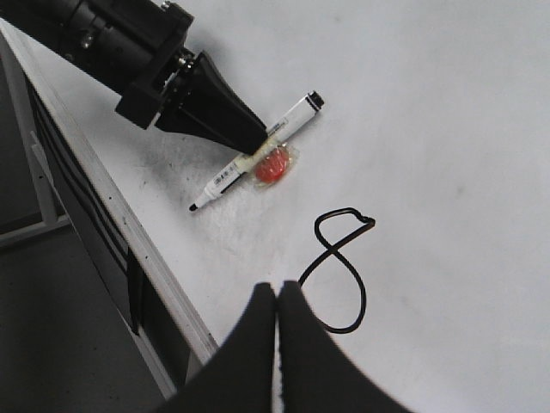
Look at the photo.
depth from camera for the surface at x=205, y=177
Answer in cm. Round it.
about 36 cm

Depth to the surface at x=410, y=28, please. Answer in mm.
about 305 mm

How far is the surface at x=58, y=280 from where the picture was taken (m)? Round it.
about 1.25 m

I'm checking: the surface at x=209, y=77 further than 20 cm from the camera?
yes

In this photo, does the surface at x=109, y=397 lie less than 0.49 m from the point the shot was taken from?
no

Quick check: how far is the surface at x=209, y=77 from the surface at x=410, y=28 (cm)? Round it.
about 15 cm

